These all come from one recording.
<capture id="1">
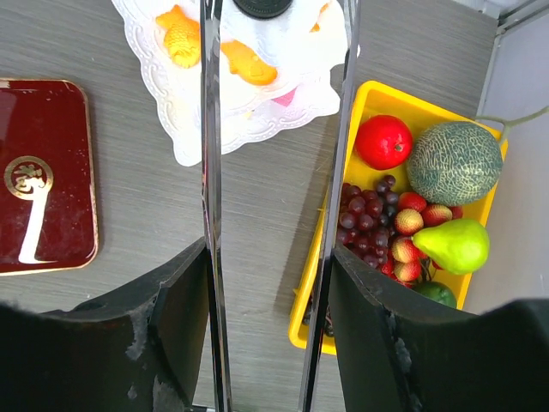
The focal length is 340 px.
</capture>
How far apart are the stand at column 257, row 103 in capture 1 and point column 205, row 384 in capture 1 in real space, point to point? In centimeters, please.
39.6cm.
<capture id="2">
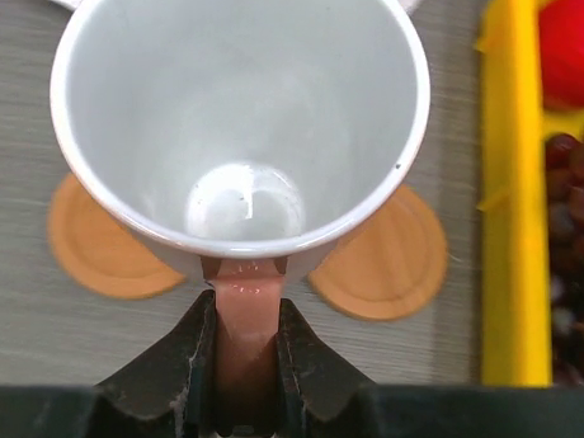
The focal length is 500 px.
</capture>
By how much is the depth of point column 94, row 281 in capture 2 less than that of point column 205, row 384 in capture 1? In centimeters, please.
22.8cm.
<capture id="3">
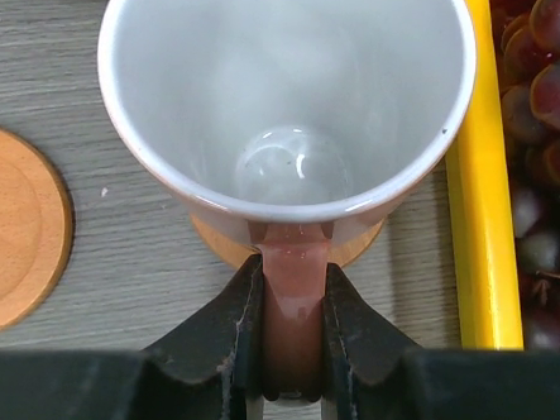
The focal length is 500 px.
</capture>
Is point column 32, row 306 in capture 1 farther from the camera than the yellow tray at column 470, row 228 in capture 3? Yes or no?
Yes.
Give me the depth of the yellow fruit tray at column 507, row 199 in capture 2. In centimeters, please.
28.4cm.
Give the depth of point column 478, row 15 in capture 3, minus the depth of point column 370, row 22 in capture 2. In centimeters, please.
3.8cm.
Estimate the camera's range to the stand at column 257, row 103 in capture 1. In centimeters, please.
34.8cm.
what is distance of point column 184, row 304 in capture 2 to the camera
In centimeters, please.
26.4cm.
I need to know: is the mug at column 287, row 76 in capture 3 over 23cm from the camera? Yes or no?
No.
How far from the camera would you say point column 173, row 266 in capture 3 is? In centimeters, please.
21.2cm.
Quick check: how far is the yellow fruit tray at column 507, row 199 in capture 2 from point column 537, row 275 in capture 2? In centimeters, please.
5.9cm.
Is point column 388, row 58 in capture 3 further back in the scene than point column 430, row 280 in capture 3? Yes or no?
No.
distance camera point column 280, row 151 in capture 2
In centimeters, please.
16.4cm.
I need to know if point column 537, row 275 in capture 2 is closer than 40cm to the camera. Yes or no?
Yes.
